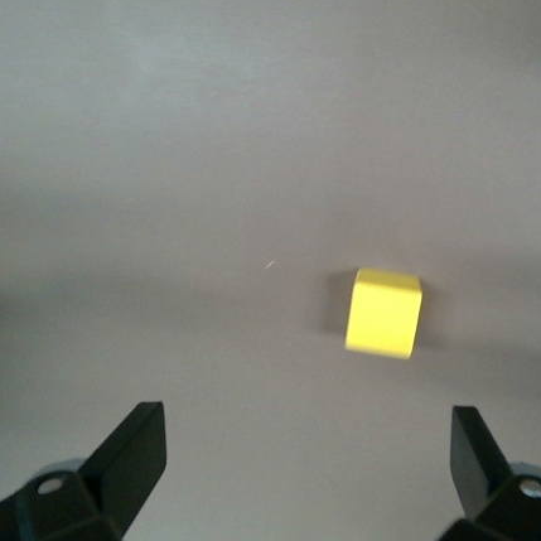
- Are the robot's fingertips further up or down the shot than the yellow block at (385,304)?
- In the shot, the robot's fingertips appear further down.
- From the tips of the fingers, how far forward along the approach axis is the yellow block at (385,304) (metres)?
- It's 0.196 metres.
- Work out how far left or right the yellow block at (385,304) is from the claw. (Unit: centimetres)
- Close to 4.2 centimetres to the right.
